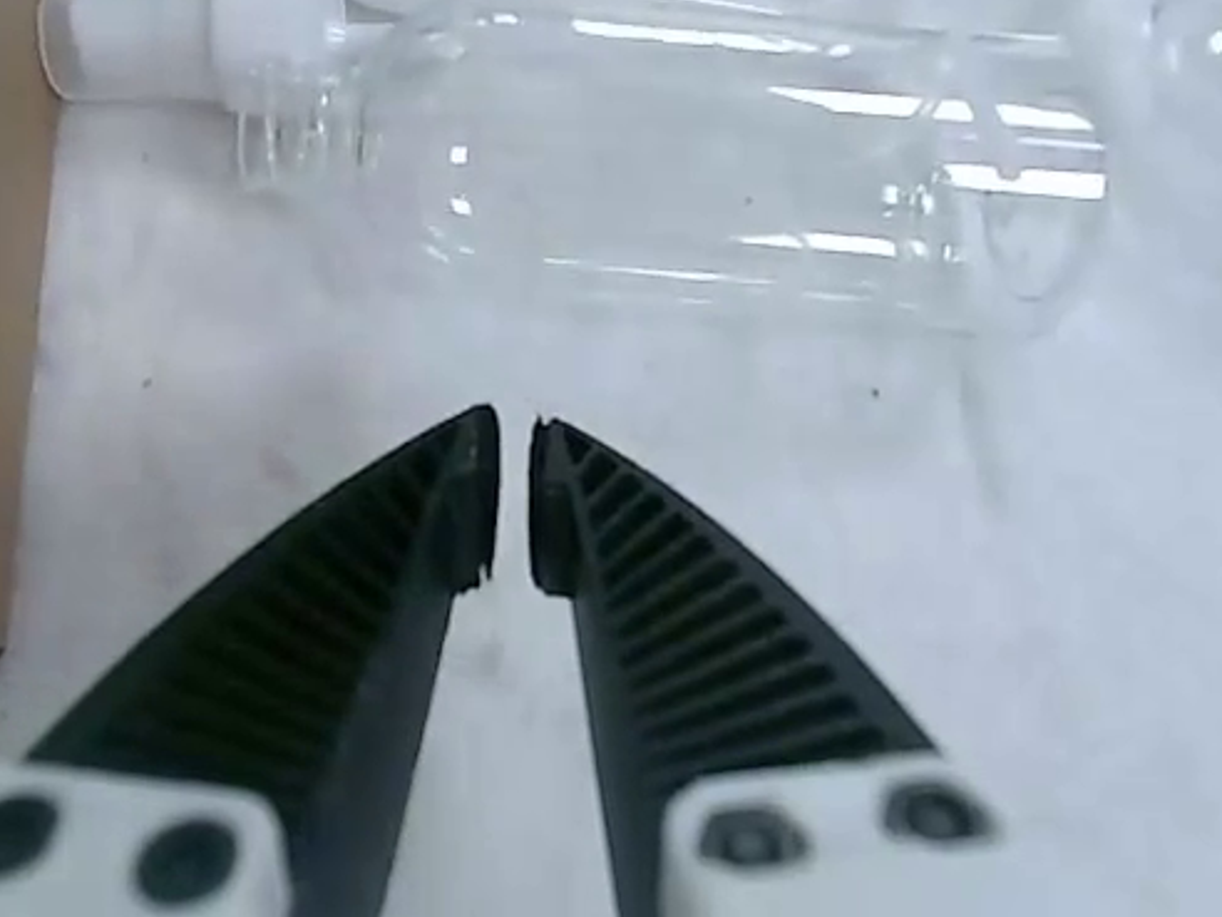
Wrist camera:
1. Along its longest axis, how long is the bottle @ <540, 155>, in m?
About 0.146 m.
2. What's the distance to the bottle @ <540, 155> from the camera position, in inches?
Somewhere near 7.2 in.
